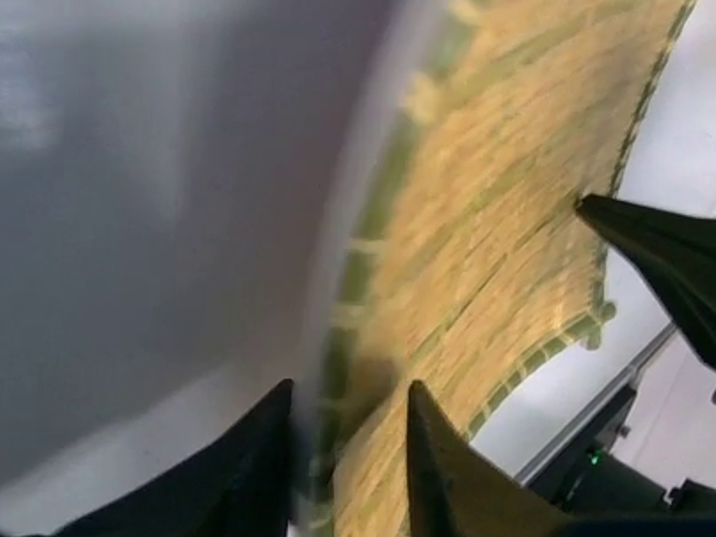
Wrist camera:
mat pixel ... <519, 237>
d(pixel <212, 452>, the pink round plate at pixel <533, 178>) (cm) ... not visible
